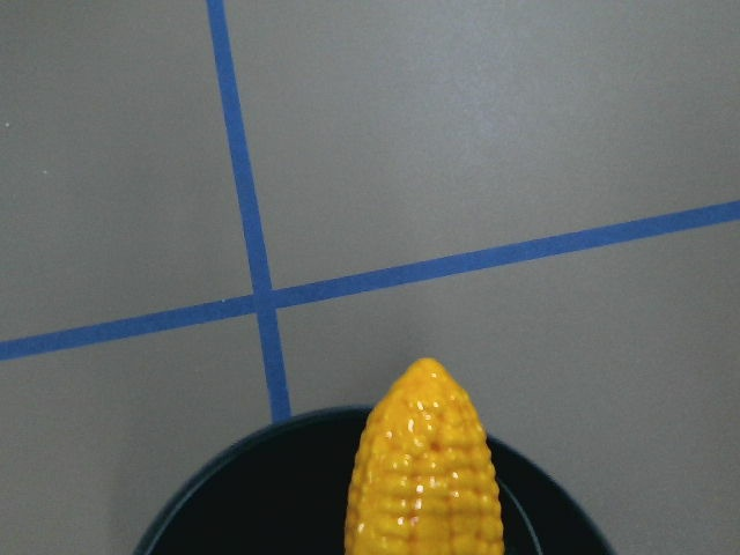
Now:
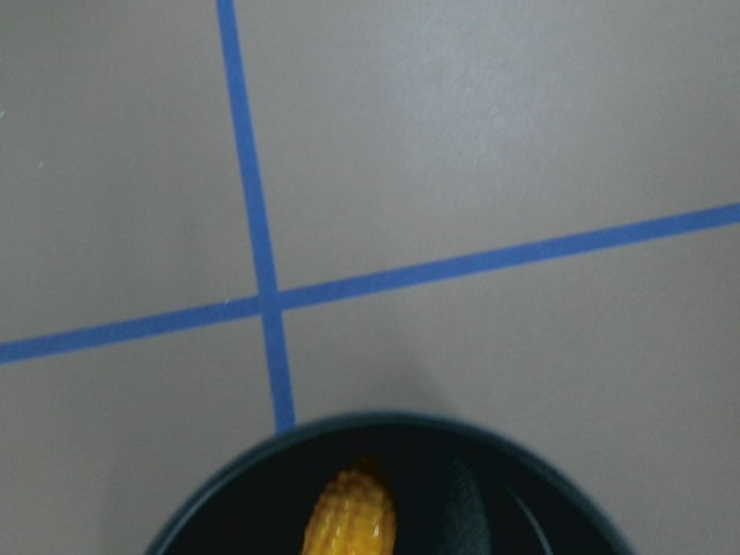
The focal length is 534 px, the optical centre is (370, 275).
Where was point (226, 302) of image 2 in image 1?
[222, 301]
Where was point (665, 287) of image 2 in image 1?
[643, 285]
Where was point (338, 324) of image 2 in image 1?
[329, 322]
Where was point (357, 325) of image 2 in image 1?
[348, 323]
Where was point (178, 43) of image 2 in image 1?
[176, 53]
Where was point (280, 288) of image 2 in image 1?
[274, 287]
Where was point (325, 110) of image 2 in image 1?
[317, 117]
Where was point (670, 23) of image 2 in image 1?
[650, 29]
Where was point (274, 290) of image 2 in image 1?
[268, 289]
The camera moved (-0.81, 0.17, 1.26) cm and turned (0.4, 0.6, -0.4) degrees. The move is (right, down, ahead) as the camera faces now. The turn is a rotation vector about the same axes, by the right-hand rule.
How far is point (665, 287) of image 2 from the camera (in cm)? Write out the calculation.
Same point in image 1: (643, 285)
Lens distortion: small
With the camera's turn undone = (643, 285) rotated by (-0.4, -0.6, 0.4) degrees = (636, 291)
Parallax in x = 636 − 665 = -29 px
Pixels from centre = 636 − 370 = 266 px
Depth = (focal length × move right − pixels from centre × move ahead) / parallax = (534 × (-0.81) − 266 × 1.26) / (-29) = (-432.54 − 335.16) / (-29) = -767.7 / (-29) = 26.5 cm
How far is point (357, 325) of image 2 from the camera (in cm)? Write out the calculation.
Same point in image 1: (348, 323)
Lens distortion: small
With the camera's turn undone = (348, 323) rotated by (-0.4, -0.6, 0.4) degrees = (342, 327)
Parallax in x = 342 − 357 = -15 px
Pixels from centre = 342 − 370 = -28 px
Depth = (focal length × move right − pixels from centre × move ahead) / parallax = (534 × (-0.81) − (-28) × 1.26) / (-15) = (-432.54 − (-35.28)) / (-15) = -397.26 / (-15) = 26.5 cm
